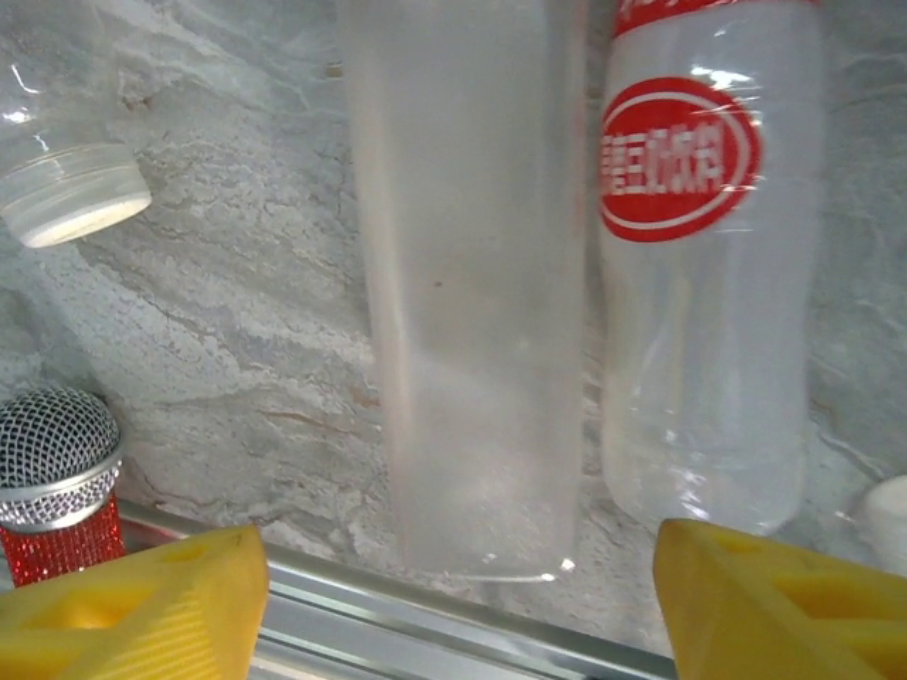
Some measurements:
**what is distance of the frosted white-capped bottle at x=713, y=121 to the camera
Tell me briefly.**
Looks like 0.120 metres.

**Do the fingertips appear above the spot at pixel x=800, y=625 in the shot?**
Yes.

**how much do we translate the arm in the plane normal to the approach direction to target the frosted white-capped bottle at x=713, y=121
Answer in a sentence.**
Shift it 0.055 metres to the right and 0.064 metres up.

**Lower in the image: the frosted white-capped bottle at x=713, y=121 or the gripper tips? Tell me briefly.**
The gripper tips are lower in the image.

